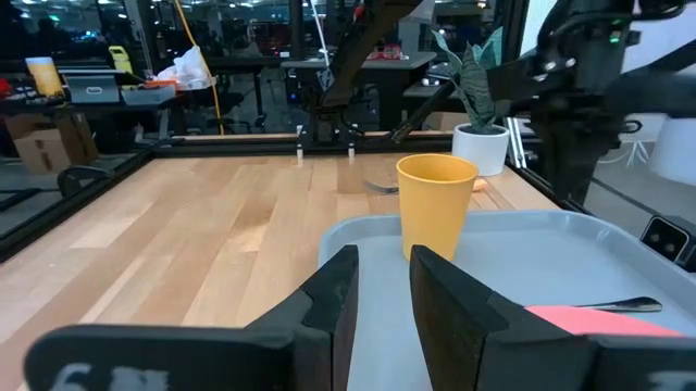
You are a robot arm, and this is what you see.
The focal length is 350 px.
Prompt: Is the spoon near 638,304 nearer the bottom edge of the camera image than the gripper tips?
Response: yes

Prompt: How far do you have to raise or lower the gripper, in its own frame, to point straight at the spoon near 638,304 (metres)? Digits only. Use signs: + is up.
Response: -0.157

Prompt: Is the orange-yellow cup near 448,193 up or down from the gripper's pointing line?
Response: down

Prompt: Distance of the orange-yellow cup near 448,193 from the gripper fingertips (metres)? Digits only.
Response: 0.247

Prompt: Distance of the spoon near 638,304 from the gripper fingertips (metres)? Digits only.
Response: 0.365

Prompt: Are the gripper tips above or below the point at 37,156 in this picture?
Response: below

